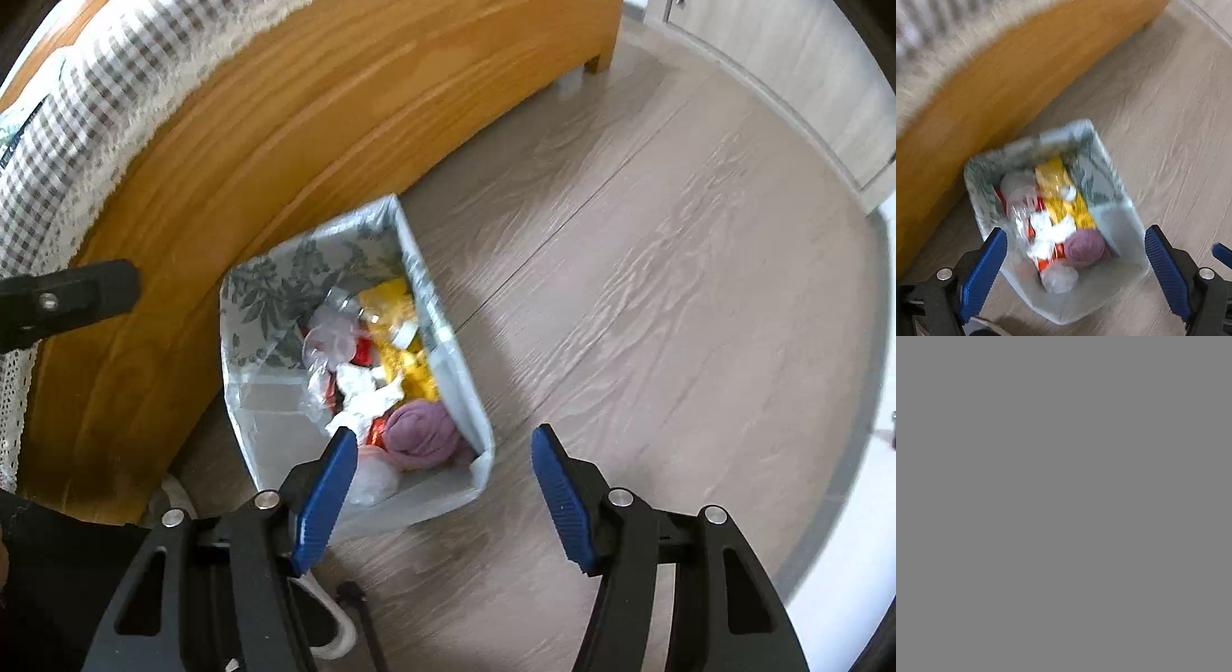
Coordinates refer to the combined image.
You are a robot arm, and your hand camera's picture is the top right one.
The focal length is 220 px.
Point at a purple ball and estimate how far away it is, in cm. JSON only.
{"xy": [1084, 245], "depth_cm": 37.9}
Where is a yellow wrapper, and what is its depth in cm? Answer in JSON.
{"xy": [1054, 178], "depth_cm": 40.7}
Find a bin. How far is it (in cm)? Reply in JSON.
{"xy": [1115, 215], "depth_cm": 33.3}
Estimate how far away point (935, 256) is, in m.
0.358
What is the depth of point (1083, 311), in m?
0.263
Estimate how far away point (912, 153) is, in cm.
14.5
